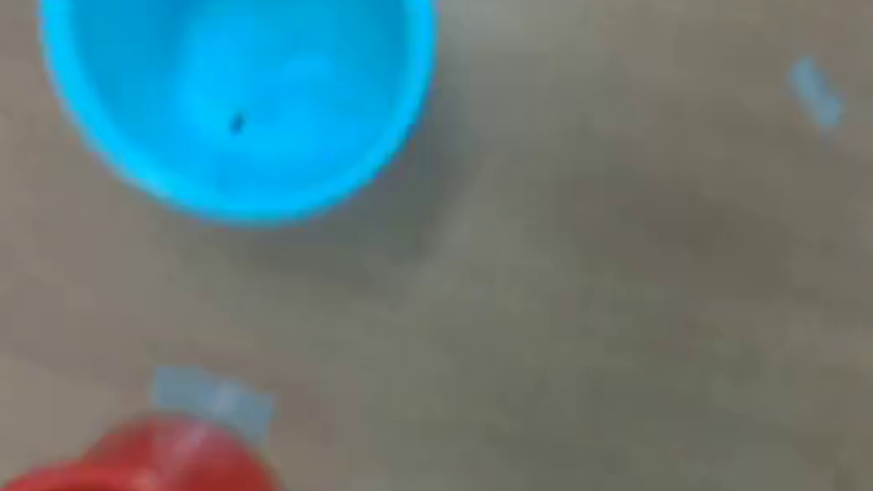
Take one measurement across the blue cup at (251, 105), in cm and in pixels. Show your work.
Real size ~ 9.5 cm
Endpoints: (64, 105), (423, 105)
Size in pixels = 423 - 64 = 359 px
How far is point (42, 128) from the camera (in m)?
0.347
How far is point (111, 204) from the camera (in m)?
0.353
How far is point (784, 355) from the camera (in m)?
0.353
